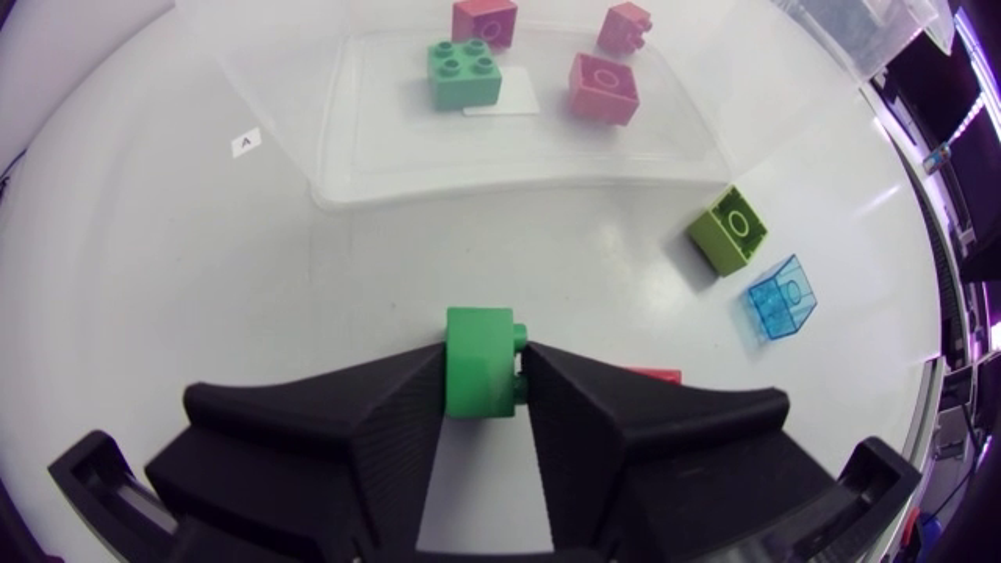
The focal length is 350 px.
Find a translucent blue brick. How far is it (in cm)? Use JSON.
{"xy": [782, 294], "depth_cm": 12.6}
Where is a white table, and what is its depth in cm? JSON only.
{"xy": [186, 282], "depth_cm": 12.2}
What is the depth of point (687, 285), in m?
0.145
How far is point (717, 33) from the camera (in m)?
0.081
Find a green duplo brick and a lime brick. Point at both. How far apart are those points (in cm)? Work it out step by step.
Green duplo brick: pixel (479, 352), depth ≈ 10.1 cm
Lime brick: pixel (731, 230), depth ≈ 13.6 cm
Offset across the image ≈ 12.2 cm
Depth offset = 13.6 − 10.1 = 3.5 cm
Total distance = √(offset across the image² + depth offset²) = √(12.2² + 3.5²) = 12.7 cm
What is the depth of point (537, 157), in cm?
16.2
